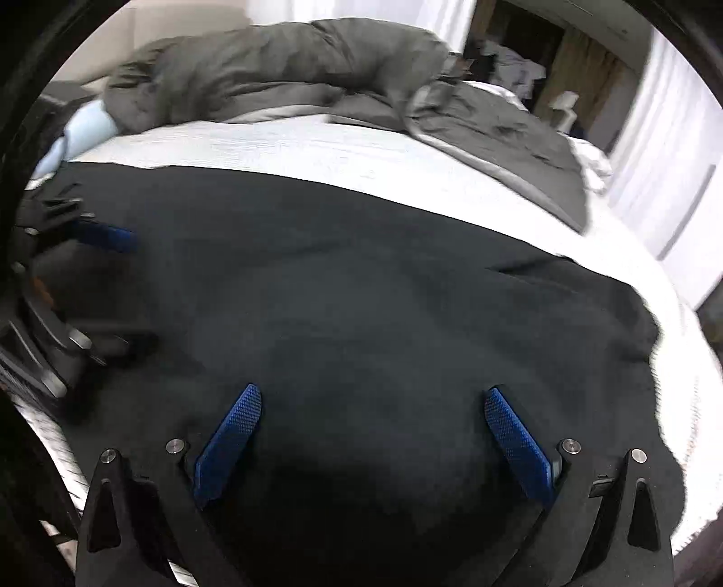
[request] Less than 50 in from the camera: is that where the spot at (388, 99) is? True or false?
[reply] true
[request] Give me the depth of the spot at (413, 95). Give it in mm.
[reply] Estimated at 554 mm.
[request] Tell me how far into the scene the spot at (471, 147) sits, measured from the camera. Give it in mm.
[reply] About 494 mm from the camera.
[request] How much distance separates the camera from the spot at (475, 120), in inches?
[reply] Roughly 23 in from the viewpoint.
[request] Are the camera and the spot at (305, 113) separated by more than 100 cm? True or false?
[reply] false
